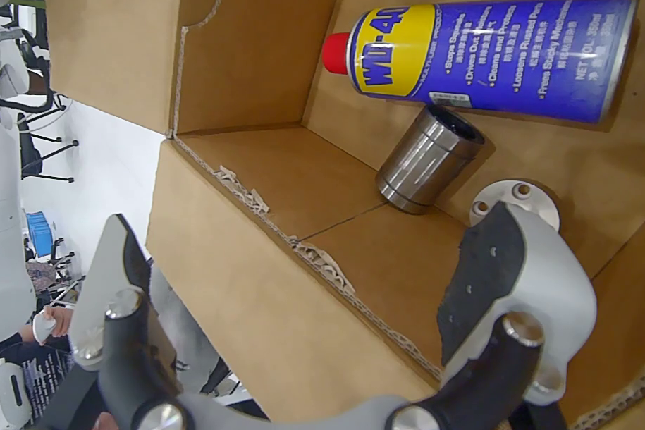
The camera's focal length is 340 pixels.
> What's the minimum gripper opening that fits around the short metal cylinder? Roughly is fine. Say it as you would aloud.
five centimetres
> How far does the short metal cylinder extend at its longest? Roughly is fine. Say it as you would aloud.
eight centimetres
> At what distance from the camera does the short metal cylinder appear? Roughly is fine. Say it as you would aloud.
twenty-four centimetres
